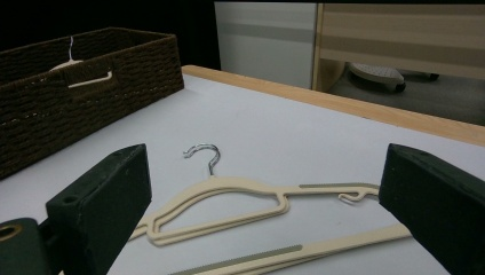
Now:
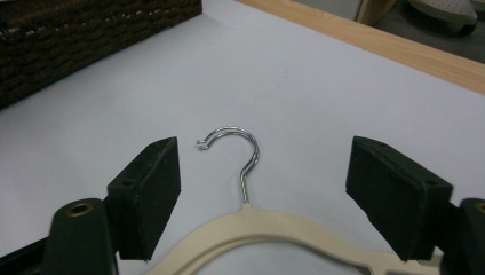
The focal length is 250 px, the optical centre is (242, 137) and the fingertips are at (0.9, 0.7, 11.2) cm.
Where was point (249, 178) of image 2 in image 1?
[215, 166]
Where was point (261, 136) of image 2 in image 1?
[221, 147]
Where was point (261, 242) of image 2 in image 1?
[219, 192]
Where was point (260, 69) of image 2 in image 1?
[221, 114]
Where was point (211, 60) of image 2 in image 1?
[190, 112]
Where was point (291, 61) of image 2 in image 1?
[240, 108]
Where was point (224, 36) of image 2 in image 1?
[198, 99]
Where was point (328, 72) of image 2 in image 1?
[263, 112]
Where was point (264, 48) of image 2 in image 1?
[224, 103]
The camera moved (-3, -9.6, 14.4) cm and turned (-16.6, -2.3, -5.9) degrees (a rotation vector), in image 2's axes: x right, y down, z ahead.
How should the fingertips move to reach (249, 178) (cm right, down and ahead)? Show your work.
Same point in image 1: (215, 166)
Lens distortion: small
With the camera's turn undone = (215, 166) rotated by (16.6, 2.3, 5.9) degrees = (226, 91)
Shift in y = 91 - 178 = -87 px
Pixels from centre = 91 - 137 = -46 px
Depth = (focal length · move down - pixels from centre · move ahead) / shift = (250 · (-9.6) - (-46) · 14.4) / (-87) = (-2400 - (-662.4)) / (-87) = -1737.6 / (-87) = 20.0 cm
Right of the camera = (x - centre x) · depth / focal length = (249 - 242) · 20.0 / 250 = 0.6 cm
Down from the camera = (y - centre y) · depth / focal length = (178 - 137) · 20.0 / 250 = 3.3 cm
From the fingertips = (right, down, depth) - fingertips = (0.6, 3.3, 20.0) - (0.9, 0.7, 11.2) = (-0.3, 2.6, 8.8) cm
Between the fingers? no
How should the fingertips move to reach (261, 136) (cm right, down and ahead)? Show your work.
Same point in image 1: (221, 147)
Lens distortion: small
With the camera's turn undone = (221, 147) rotated by (16.6, 2.3, 5.9) degrees = (234, 72)
Shift in y = 72 - 136 = -64 px
Pixels from centre = 72 - 137 = -65 px
Depth = (focal length · move down - pixels from centre · move ahead) / shift = (250 · (-9.6) - (-65) · 14.4) / (-64) = (-2400 - (-936)) / (-64) = -1464 / (-64) = 22.9 cm
Right of the camera = (x - centre x) · depth / focal length = (261 - 242) · 22.9 / 250 = 1.7 cm
Down from the camera = (y - centre y) · depth / focal length = (136 - 137) · 22.9 / 250 = -0.1 cm
From the fingertips = (right, down, depth) - fingertips = (1.7, -0.1, 22.9) - (0.9, 0.7, 11.2) = (0.8, -0.8, 11.7) cm
Between the fingers? no
